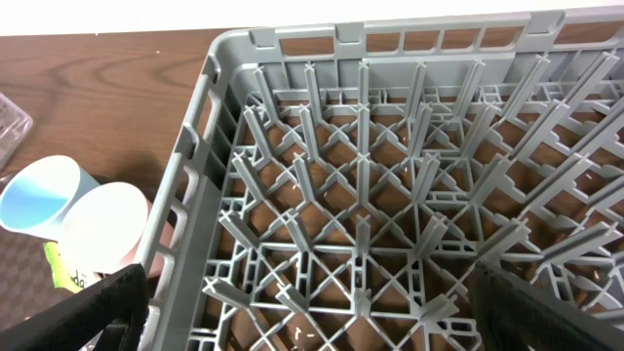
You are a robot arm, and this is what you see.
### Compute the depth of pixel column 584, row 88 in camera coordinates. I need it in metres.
0.303 metres

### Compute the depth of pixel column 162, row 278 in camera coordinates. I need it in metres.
0.257 metres

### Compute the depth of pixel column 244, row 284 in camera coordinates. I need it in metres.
0.291 metres

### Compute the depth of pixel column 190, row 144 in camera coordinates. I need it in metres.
0.294 metres

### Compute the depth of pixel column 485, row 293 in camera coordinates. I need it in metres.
0.085 metres

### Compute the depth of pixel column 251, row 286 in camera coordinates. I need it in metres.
0.292 metres

